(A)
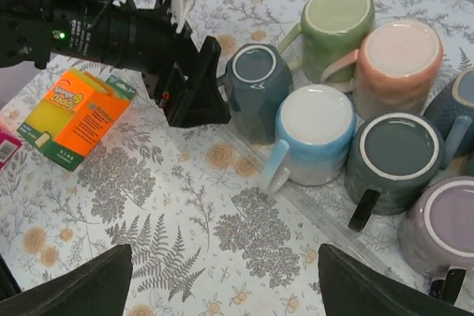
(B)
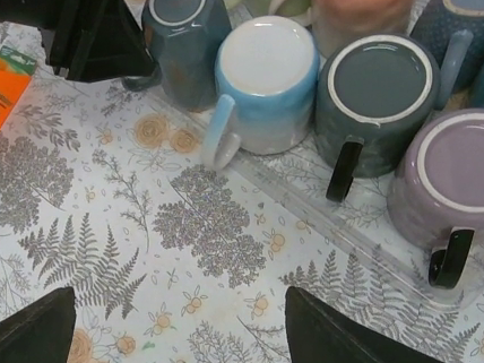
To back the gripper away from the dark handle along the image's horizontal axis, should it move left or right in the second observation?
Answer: Left.
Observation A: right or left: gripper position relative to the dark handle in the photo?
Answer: Left.
